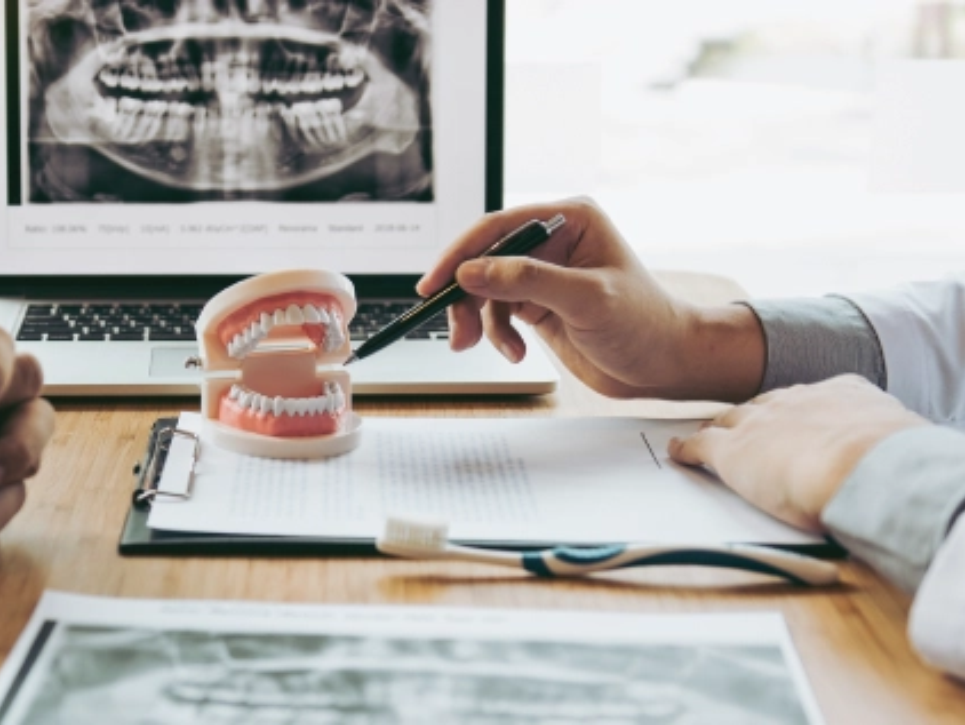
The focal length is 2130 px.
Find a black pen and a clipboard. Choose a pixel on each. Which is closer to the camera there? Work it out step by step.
Black pen: at (456, 291), depth ≈ 103.7 cm
Clipboard: at (282, 543), depth ≈ 87.8 cm
Depths: 87.8 < 103.7
Closer to the camera: clipboard
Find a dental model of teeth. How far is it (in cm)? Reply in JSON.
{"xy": [280, 364], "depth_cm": 100.7}
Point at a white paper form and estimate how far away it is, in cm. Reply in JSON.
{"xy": [472, 483], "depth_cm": 94.5}
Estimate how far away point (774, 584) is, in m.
0.846
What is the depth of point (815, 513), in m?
0.873
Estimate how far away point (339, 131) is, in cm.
128.0
